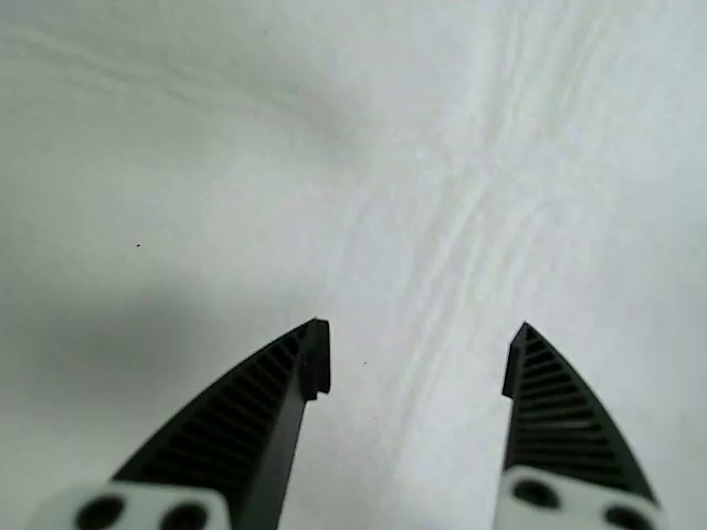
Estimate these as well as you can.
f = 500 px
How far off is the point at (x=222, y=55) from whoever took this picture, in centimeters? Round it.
16
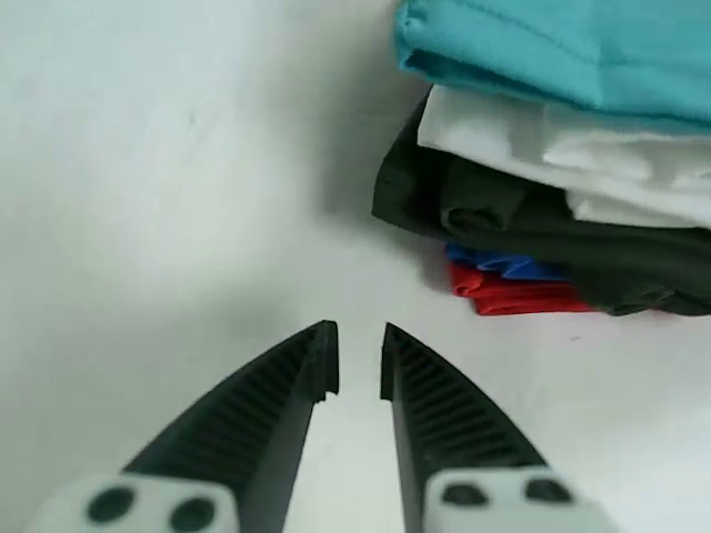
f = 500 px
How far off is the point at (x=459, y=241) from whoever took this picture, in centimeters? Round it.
15
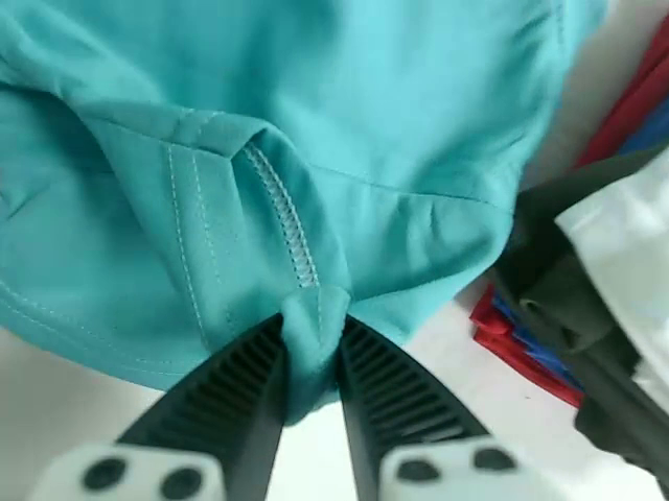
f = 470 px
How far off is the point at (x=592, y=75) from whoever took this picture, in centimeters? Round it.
18
